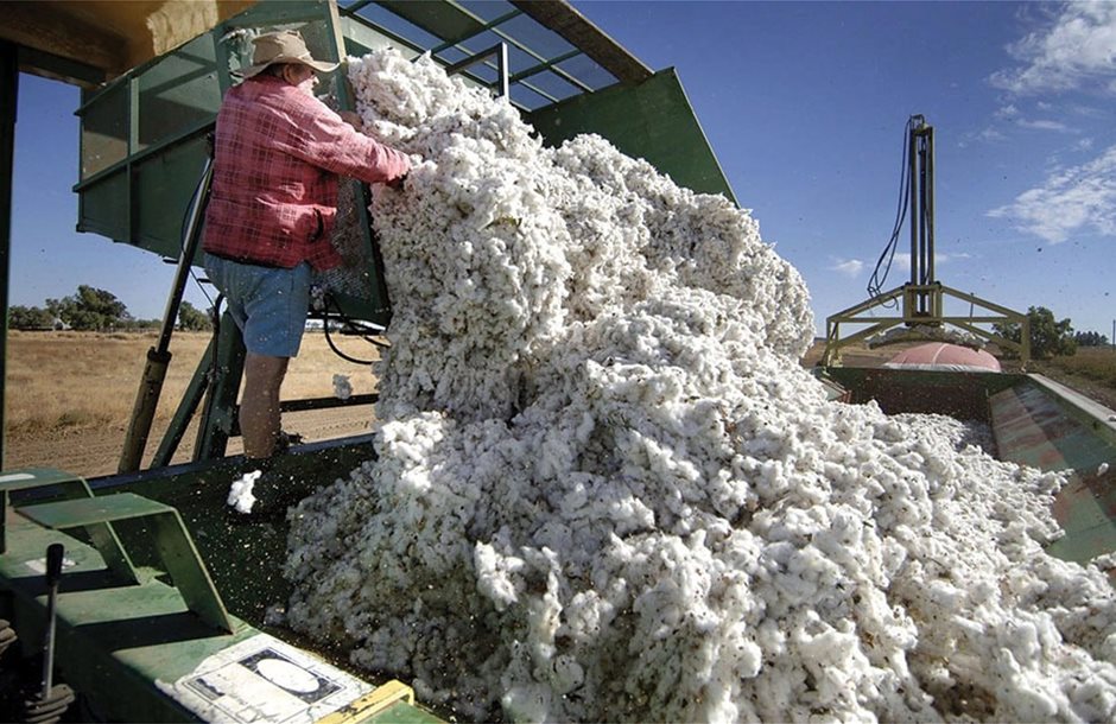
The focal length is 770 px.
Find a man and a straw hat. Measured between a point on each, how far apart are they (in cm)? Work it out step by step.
Man: at (278, 213), depth ≈ 295.1 cm
Straw hat: at (283, 52), depth ≈ 289.9 cm
Gap across the image ≈ 59.1 cm
Depth gap = 295.1 − 289.9 = 5.2 cm
Distance = √(gap across the image² + depth gap²) = √(59.1² + 5.2²) = 59.3 cm
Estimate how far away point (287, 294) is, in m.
3.035
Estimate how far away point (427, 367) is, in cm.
283.9
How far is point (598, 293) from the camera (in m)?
3.148
